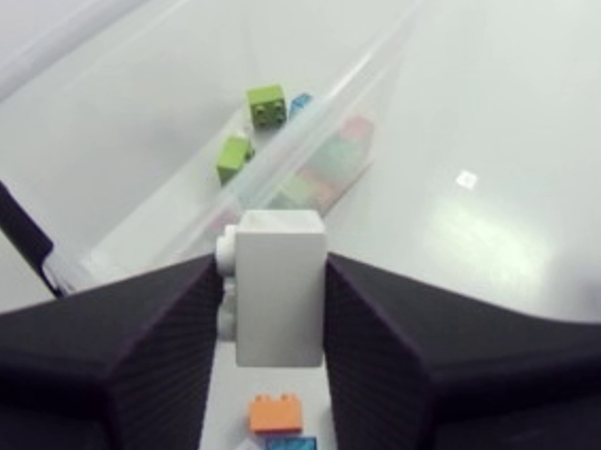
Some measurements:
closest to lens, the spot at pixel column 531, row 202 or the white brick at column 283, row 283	the white brick at column 283, row 283
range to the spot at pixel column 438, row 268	36 centimetres
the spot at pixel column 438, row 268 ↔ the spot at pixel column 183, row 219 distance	21 centimetres
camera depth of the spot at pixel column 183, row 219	39 centimetres
